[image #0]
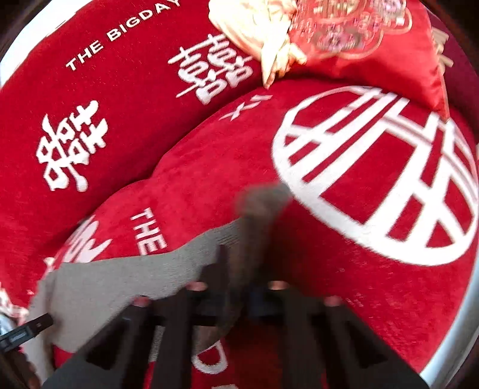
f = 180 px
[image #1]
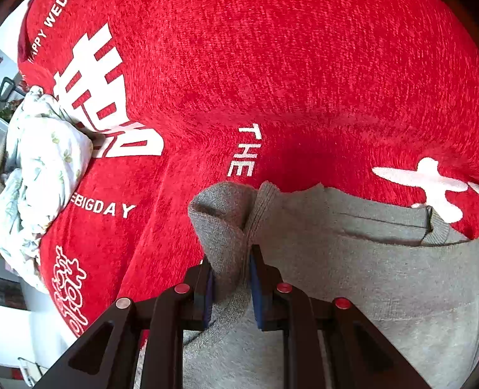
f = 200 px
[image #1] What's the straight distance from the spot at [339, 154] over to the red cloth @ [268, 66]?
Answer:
Best guess: 13.2 centimeters.
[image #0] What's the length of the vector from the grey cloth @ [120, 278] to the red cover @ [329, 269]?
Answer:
About 19.5 centimeters apart.
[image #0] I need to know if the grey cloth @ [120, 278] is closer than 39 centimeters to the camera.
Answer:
Yes.
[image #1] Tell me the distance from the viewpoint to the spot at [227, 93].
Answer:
About 17.9 centimeters from the camera.
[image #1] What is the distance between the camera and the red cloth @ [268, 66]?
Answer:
That's 13.8 centimeters.
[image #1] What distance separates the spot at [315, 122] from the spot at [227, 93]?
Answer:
About 9.5 centimeters.
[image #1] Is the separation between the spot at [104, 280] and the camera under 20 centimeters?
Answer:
No.
